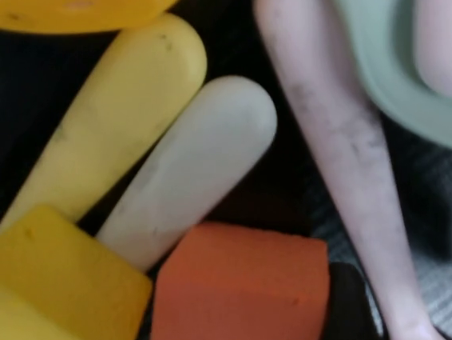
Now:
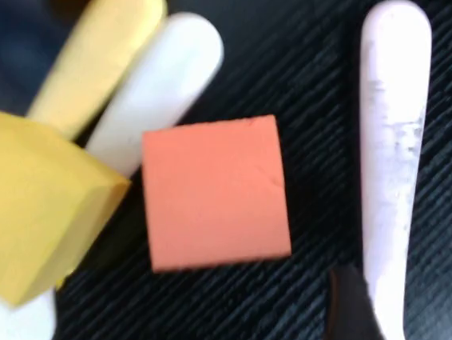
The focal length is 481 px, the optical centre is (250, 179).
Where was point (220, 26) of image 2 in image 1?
[273, 86]
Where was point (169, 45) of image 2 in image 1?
[211, 120]
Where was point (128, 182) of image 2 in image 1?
[150, 282]
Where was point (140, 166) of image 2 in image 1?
[161, 259]
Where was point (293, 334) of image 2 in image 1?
out of view
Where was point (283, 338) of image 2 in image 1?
out of view
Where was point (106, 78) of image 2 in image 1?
[126, 154]
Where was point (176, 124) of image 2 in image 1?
[210, 211]
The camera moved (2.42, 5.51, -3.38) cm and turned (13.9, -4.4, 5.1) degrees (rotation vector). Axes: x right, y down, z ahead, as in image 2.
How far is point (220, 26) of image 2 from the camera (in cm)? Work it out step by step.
In image 1: (273, 86)
Lens distortion: small
Corrected for the turn = (273, 86) rotated by (-13.9, 4.4, -5.1) degrees = (307, 200)
Parallax in y = 200 - 26 = 174 px
Pixels from centre = 200 - 179 = 21 px
Depth = (focal length * move down - pixels from centre * move ahead) / parallax = (481 * 5.51 - 21 * (-3.38)) / 174 = (2650.31 - (-70.98)) / 174 = 2721.29 / 174 = 15.6 cm
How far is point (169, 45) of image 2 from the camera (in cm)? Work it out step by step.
In image 1: (211, 120)
Lens distortion: small
Corrected for the turn = (211, 120) rotated by (-13.9, 4.4, -5.1) degrees = (248, 239)
Parallax in y = 239 - 45 = 194 px
Pixels from centre = 239 - 179 = 60 px
Depth = (focal length * move down - pixels from centre * move ahead) / parallax = (481 * 5.51 - 60 * (-3.38)) / 194 = (2650.31 - (-202.8)) / 194 = 2853.11 / 194 = 14.7 cm
